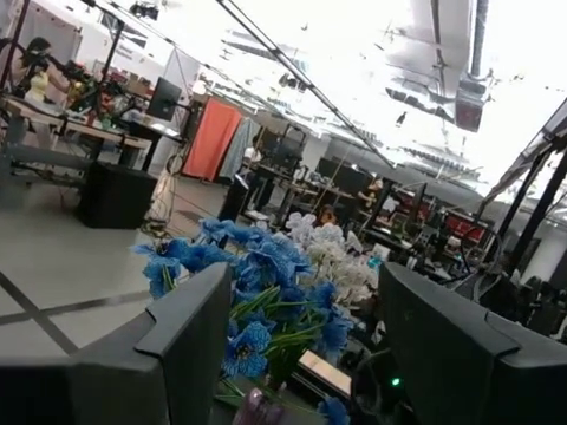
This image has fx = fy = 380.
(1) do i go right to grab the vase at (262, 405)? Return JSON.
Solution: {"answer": false}
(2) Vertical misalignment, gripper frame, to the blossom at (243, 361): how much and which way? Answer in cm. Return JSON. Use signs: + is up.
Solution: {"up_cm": -9.0}
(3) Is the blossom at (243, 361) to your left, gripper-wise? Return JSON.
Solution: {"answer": true}
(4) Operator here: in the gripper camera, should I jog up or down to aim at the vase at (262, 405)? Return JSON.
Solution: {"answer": "down"}
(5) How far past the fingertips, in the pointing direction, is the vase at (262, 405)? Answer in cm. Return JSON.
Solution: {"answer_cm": 28.4}
